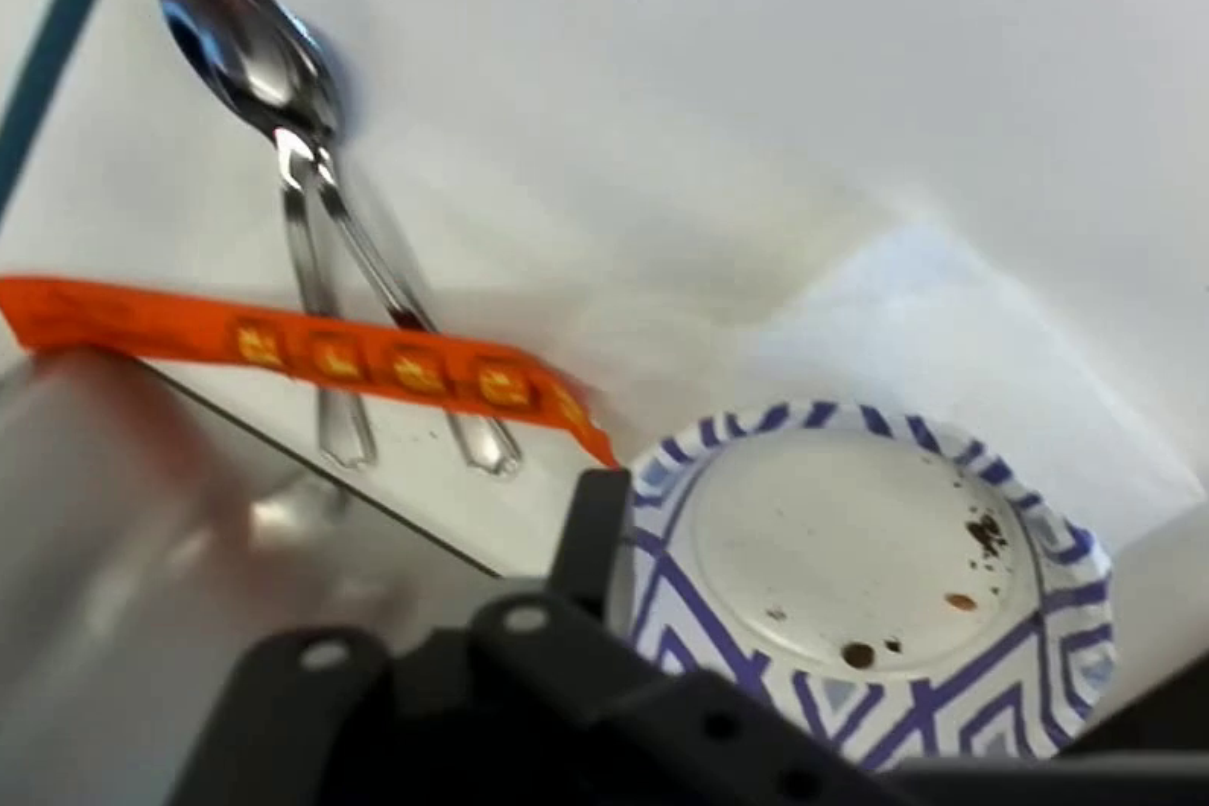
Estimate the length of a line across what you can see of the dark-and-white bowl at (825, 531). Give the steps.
Actual span ≈ 14.7 cm
Edges: (638, 462), (1101, 692)
Span in the image = √((1101 − 638)² + (692 − 462)²) = 517 px
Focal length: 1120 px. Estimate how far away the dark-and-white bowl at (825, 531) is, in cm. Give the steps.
Distance from the camera = focal length × actual span / span in the image = 1120 × 14.7 / 517 = 31.8 cm
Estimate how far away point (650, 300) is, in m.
0.32
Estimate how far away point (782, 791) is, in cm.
8.4
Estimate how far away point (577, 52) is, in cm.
28.3
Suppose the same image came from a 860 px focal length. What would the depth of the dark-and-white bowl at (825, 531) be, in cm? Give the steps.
Distance from the camera = focal length × actual span / span in the image = 860 × 14.7 / 517 = 24.5 cm
